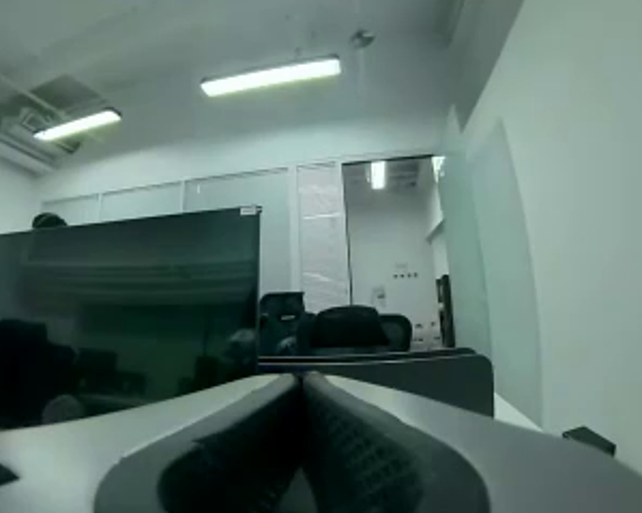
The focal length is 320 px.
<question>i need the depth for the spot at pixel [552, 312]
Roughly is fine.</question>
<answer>Looks like 2.0m.</answer>
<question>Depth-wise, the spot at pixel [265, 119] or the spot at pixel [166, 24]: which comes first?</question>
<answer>The nearer one is the spot at pixel [166, 24].</answer>
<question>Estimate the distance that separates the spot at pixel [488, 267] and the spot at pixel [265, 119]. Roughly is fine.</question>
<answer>Roughly 3.1m.</answer>
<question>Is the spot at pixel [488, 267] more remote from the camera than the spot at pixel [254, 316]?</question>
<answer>yes</answer>
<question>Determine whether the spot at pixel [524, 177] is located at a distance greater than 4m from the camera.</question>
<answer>no</answer>
